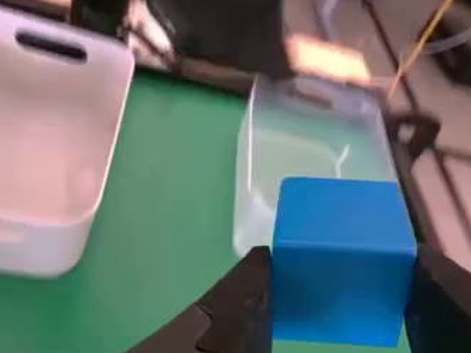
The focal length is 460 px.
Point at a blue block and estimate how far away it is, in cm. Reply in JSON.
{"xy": [345, 240], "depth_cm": 8.9}
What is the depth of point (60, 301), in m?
0.314
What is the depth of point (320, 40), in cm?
243.4
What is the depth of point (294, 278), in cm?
9.3
